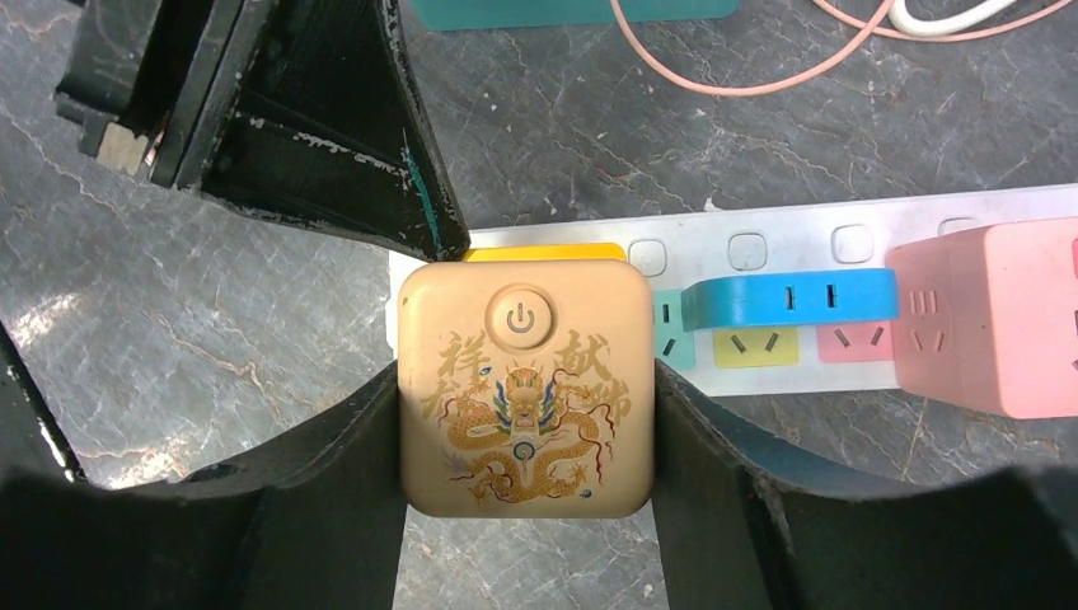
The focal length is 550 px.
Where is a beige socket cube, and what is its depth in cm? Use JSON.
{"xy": [525, 365], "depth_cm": 11.7}
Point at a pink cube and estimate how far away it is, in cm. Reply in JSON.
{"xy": [985, 324], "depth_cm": 16.7}
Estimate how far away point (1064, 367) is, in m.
0.161
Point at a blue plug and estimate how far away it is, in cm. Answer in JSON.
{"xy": [814, 298], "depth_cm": 17.2}
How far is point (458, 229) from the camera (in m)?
0.170
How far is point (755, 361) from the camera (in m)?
0.250
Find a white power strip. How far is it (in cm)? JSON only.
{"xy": [687, 248], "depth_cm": 25.5}
